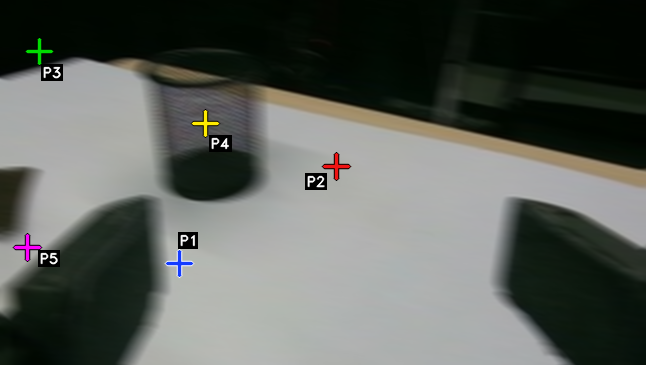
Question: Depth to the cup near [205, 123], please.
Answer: About 310 millimeters

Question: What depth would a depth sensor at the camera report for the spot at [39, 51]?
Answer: About 1282 millimeters

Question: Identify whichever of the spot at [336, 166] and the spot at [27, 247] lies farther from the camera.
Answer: The spot at [336, 166]

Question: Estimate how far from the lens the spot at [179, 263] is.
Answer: About 281 millimeters

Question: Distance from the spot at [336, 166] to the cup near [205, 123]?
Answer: About 137 millimeters

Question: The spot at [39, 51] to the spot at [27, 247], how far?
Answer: About 1280 millimeters

